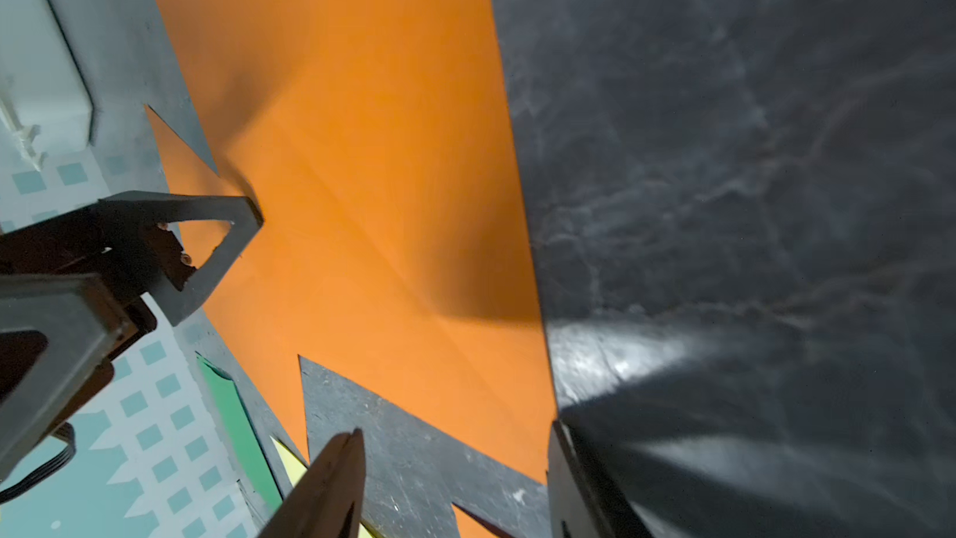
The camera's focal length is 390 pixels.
**Need the left-right offset of the top orange sheet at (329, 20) wrt the fingertips. I need it in inches. Use signs: + is right.**
-1.3

**How far does the hand have to reach forward to get level with the top orange sheet? I need it in inches.**
2.1

